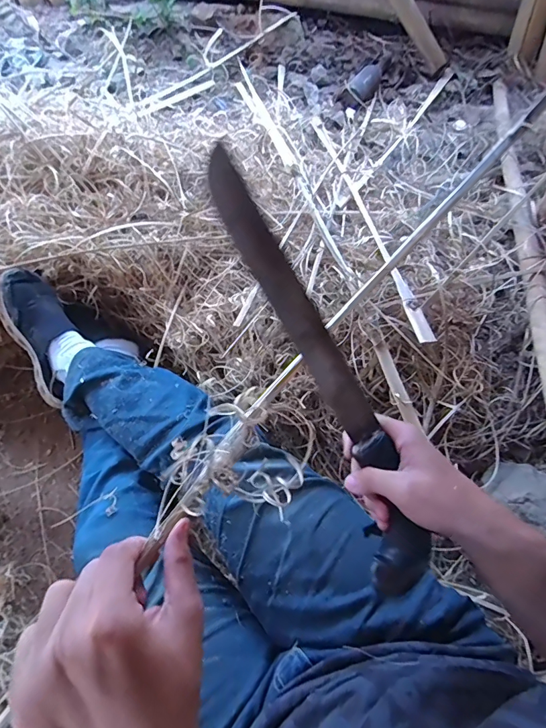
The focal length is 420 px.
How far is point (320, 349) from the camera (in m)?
0.323
